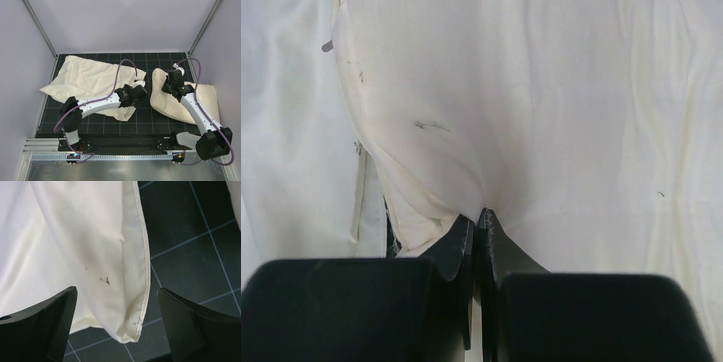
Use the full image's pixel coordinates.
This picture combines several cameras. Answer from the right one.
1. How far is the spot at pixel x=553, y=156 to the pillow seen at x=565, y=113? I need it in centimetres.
4.3cm
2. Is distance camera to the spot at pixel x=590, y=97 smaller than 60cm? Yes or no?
yes
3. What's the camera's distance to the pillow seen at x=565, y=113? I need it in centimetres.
28.4cm
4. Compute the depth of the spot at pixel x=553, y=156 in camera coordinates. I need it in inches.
11.4in
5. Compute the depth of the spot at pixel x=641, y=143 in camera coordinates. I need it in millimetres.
263mm
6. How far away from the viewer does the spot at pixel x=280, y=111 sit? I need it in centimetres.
31.2cm
